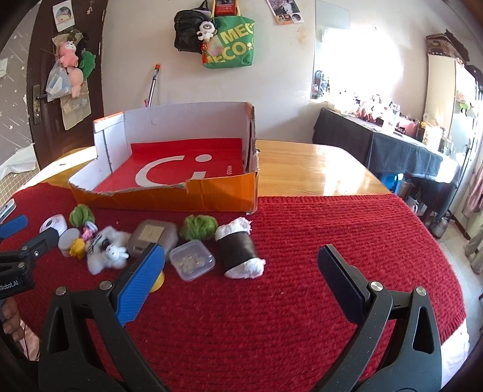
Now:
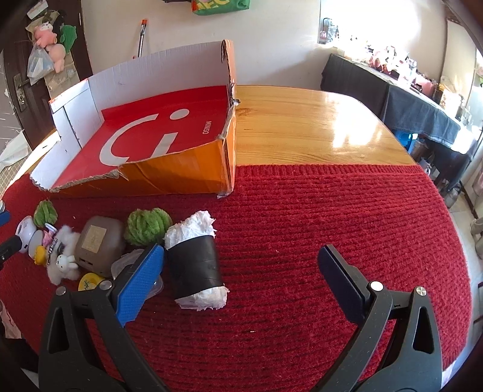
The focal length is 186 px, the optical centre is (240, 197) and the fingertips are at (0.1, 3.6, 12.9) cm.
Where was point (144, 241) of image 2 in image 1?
[197, 236]
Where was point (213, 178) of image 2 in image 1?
[247, 198]
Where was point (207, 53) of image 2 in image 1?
[231, 111]
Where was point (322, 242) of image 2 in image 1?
[320, 239]
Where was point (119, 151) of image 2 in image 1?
[155, 179]
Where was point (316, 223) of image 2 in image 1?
[315, 229]
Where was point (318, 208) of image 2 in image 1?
[314, 221]
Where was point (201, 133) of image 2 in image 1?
[225, 173]
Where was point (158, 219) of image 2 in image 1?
[210, 220]
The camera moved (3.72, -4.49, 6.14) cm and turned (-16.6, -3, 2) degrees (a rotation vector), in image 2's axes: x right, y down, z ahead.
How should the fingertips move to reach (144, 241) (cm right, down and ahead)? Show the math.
Match in image 1: (197, 236)
Lens distortion: too large to triangulate
Depth by eye ≈ 11.1 cm
Right of the camera ≈ -6.5 cm
Down from the camera ≈ 3.0 cm
From the fingertips = (right, down, depth) - fingertips = (-6.5, 3.0, 11.1) - (0.1, 3.6, 12.9) = (-6.6, -0.6, -1.8) cm
Between the fingers? no
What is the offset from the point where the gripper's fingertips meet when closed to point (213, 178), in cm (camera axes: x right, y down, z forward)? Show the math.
Match in image 1: (247, 198)
Lens distortion: small
With the camera's turn undone = (247, 198) rotated by (16.6, 3, -2) degrees = (256, 142)
Shift in x = 256 - 213 = 43 px
Pixels from centre = 256 - 240 = 16 px
Depth = (focal length * move right - pixels from centre * move ahead) / shift = (186 * 3.72 - 16 * 6.14) / 43 = (691.92 - 98.24) / 43 = 593.68 / 43 = 13.8 cm
Right of the camera = (x - centre x) * depth / focal length = (213 - 240) * 13.8 / 186 = -2.0 cm
Down from the camera = (y - centre y) * depth / focal length = (178 - 197) * 13.8 / 186 = -1.4 cm
From the fingertips = (right, down, depth) - fingertips = (-2.0, -1.4, 13.8) - (0.1, 3.6, 12.9) = (-2.1, -5.0, 0.9) cm
Between the fingers? no
